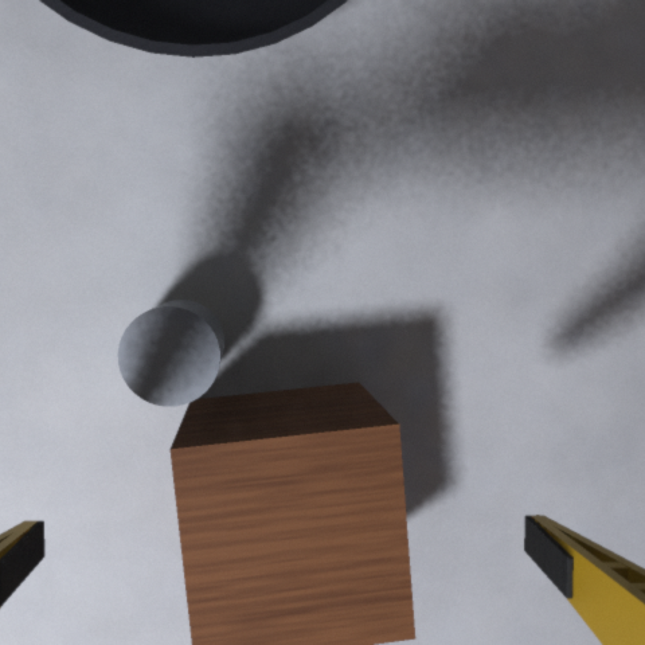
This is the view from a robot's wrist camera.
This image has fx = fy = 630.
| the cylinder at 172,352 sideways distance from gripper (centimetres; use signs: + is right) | -3 |
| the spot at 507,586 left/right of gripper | right |
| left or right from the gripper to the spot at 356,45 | right |
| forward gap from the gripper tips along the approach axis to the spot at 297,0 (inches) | 2 |
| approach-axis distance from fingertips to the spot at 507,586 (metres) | 0.08 |
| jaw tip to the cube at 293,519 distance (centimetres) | 2 |
